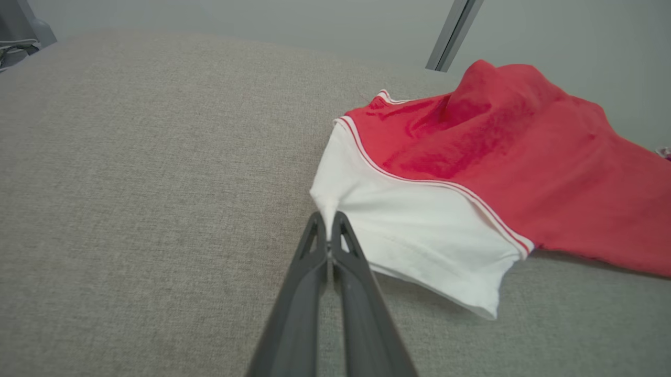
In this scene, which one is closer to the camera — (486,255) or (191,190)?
(486,255)

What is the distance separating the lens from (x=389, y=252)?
0.13m

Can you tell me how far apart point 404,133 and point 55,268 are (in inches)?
9.70

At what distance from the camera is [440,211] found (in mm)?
151

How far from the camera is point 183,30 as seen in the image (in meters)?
0.56

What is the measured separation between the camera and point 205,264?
0.486 feet

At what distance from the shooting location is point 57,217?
0.15m

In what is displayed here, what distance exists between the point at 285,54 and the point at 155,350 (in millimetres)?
338

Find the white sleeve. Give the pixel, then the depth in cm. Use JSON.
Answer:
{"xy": [419, 231], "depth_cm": 13.8}

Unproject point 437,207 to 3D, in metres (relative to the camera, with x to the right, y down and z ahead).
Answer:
(0.060, 0.015, 0.152)

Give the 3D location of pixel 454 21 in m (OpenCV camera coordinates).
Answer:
(0.265, -0.356, 0.567)

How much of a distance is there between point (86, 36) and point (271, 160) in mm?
334

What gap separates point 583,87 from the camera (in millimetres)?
670

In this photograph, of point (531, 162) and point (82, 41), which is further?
point (82, 41)

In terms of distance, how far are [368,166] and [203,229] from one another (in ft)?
0.37

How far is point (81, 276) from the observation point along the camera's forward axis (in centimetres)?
13.3

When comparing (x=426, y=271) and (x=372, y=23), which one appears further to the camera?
(x=372, y=23)

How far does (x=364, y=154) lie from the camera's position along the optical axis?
0.18 m
